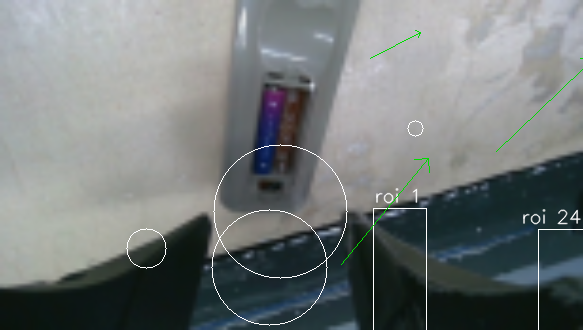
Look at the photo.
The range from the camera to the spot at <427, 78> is 0.159 m.
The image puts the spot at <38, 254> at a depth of 0.167 m.
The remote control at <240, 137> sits 0.135 m from the camera.
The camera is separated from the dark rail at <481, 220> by 0.229 m.
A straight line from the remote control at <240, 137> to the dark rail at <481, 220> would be 0.202 m long.
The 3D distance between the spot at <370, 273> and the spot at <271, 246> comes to 0.096 m.
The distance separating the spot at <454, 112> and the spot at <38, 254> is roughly 0.255 m.
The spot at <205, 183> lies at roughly 0.165 m from the camera.
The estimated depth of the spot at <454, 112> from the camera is 0.175 m.
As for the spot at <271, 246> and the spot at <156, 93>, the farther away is the spot at <271, 246>.
